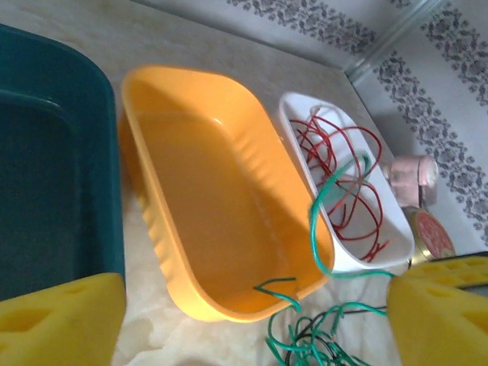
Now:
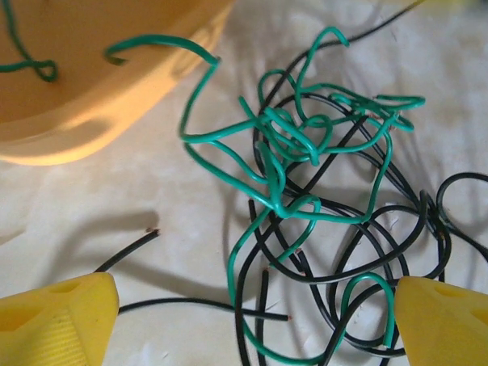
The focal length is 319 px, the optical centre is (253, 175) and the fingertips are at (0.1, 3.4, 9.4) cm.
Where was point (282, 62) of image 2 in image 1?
[310, 313]
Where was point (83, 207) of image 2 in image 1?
[191, 348]
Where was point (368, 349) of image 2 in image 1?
out of view
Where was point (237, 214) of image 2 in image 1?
out of view
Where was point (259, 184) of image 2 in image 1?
out of view
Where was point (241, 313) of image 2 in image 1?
out of view
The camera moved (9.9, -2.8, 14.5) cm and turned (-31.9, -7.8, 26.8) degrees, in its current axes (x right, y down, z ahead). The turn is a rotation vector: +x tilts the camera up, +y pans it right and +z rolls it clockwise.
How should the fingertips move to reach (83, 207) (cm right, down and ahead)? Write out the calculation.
Match in image 1: (191, 348)
Lens distortion: small
Without the rotation = (191, 348) rotated by (31.9, 7.8, -26.8) degrees = (275, 159)
Shift in x = 275 - 83 = 192 px
Pixels from centre = 275 - 253 = 22 px
Depth = (focal length * move right - pixels from centre * move ahead) / shift = (319 * 9.9 - 22 * 14.5) / 192 = (3158.1 - 319) / 192 = 2839.1 / 192 = 14.8 cm
Right of the camera = (x - centre x) * depth / focal length = (83 - 253) * 14.8 / 319 = -7.9 cm
Down from the camera = (y - centre y) * depth / focal length = (207 - 175) * 14.8 / 319 = 1.5 cm
Offset = (right, down, depth) - fingertips = (-7.9, 1.5, 14.8) - (0.1, 3.4, 9.4) = (-8.0, -1.9, 5.4) cm
Between the fingers? no
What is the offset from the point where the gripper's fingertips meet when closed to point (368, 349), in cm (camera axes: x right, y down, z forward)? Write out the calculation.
Match in image 1: out of view, so can't triangulate
Depth by eye ~ 15.4 cm
Right of the camera ~ 5.7 cm
Down from the camera ~ 8.5 cm
Offset = (right, down, depth) - fingertips = (5.7, 8.5, 15.4) - (0.1, 3.4, 9.4) = (5.6, 5.1, 6.0) cm
Between the fingers? no
